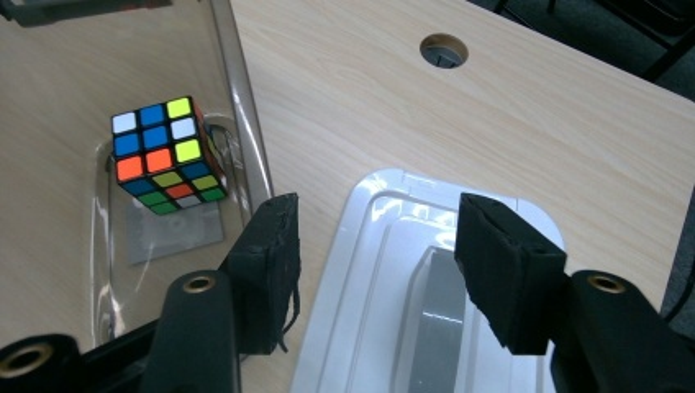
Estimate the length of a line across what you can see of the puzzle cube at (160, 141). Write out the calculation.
Actual size ~ 7.5 cm
Opposite edges: (151, 105), (179, 208)
Apparent size = sqrt((179 - 151)**2 + (208 - 105)**2) = 107 px
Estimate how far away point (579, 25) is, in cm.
131.1
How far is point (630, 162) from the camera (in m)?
0.314
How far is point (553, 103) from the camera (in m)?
0.340
